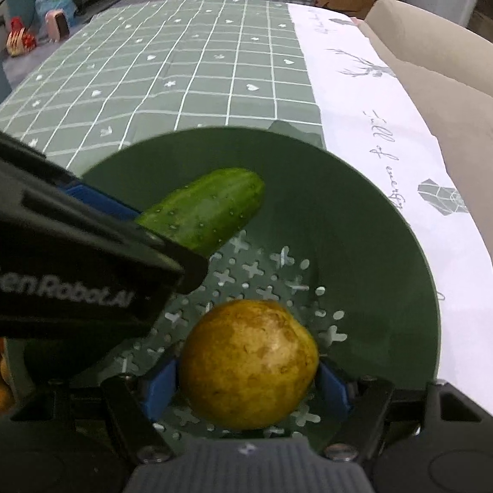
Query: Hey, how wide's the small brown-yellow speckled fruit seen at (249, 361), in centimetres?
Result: The small brown-yellow speckled fruit seen at (249, 361): about 5.2 centimetres.
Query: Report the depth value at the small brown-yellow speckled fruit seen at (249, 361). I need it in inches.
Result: About 4.4 inches.
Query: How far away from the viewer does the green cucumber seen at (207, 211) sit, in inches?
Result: It's about 5.5 inches away.
